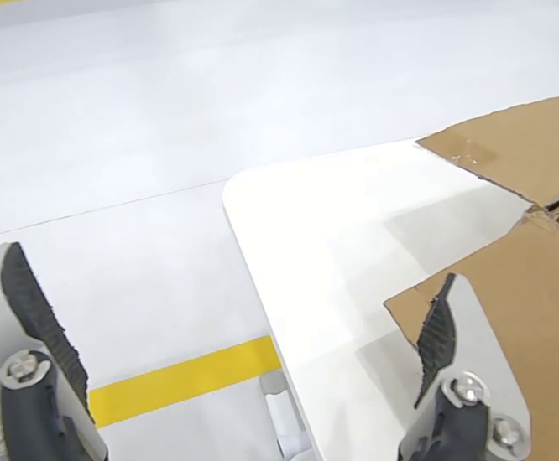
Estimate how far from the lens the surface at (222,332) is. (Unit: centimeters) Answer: 106.6 centimeters
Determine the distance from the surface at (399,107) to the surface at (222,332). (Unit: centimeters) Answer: 126.2 centimeters
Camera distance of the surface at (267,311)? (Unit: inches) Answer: 15.0 inches
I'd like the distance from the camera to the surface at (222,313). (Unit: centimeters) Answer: 110.5 centimeters
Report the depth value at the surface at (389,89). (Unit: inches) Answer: 73.4 inches
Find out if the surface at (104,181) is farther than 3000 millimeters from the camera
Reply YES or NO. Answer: NO
